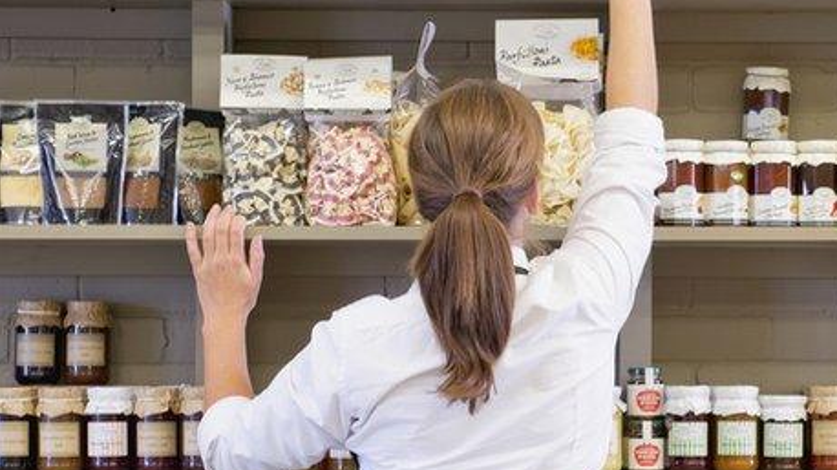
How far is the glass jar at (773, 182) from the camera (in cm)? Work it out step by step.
Opposite edges: (774, 140), (774, 226)
True span ≈ 15.3 cm
Span in pixels = 226 - 140 = 86 px
Focal length ≈ 1680 px
Depth = focal length * true span / span in pixels = 1680 * 15.3 / 86 = 298.9 cm
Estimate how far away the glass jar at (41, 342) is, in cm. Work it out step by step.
Opposite edges: (39, 299), (35, 385)
True span ≈ 15.7 cm
Span in pixels = sqrt((39 - 35)^2 + (385 - 299)^2) = 86 px
Depth = focal length * true span / span in pixels = 1680 * 15.7 / 86 = 306.7 cm
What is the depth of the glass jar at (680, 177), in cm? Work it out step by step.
Opposite edges: (680, 139), (680, 225)
True span ≈ 15.2 cm
Span in pixels = 225 - 139 = 86 px
Depth = focal length * true span / span in pixels = 1680 * 15.2 / 86 = 296.9 cm
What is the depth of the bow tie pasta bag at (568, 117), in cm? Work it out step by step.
Opposite edges: (548, 18), (548, 226)
True span ≈ 36.5 cm
Span in pixels = 226 - 18 = 208 px
Depth = focal length * true span / span in pixels = 1680 * 36.5 / 208 = 294.8 cm
